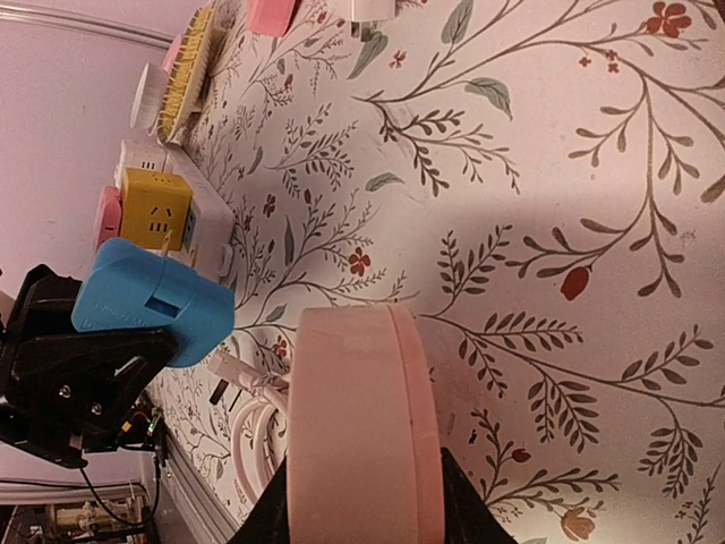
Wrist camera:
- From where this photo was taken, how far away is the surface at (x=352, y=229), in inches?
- 7.4 in
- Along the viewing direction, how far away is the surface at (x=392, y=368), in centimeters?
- 7.8 cm
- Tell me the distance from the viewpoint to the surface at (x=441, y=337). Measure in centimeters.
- 14.4 cm
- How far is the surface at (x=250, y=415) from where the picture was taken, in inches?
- 10.4 in
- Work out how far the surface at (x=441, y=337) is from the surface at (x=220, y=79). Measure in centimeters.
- 39.7 cm
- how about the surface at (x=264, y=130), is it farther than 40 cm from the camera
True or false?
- False
